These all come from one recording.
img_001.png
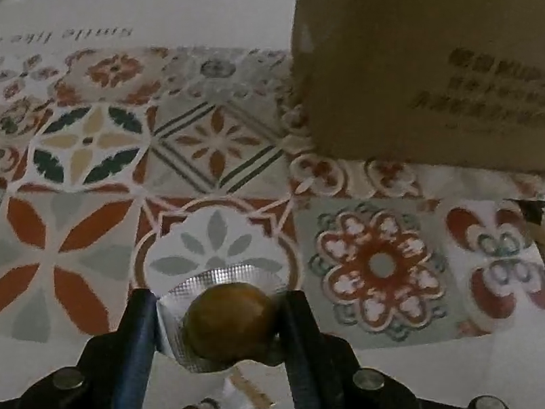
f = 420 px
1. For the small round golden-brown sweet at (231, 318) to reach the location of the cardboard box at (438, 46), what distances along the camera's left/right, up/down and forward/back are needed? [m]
right by 0.118 meters; up by 0.116 meters; forward by 0.086 meters
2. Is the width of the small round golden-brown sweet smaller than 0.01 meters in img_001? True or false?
false
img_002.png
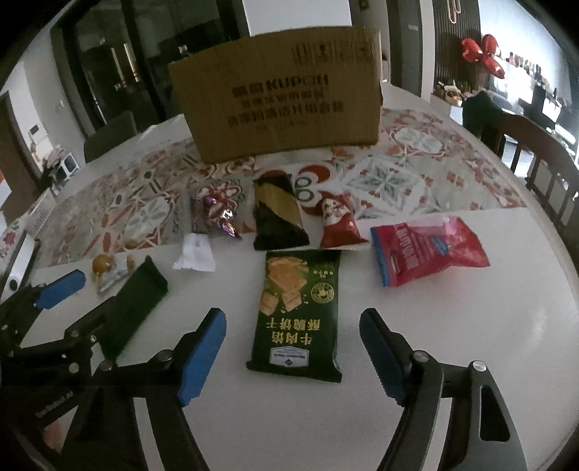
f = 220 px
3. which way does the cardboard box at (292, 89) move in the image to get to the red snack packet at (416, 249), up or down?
down
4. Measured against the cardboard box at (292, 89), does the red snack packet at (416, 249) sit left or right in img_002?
right
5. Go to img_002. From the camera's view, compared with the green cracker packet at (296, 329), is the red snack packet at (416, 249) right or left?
right
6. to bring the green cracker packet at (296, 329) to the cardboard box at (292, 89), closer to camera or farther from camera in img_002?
farther
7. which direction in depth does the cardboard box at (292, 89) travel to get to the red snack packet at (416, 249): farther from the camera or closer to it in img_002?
closer
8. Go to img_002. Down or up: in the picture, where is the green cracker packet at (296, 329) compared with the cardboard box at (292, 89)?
down
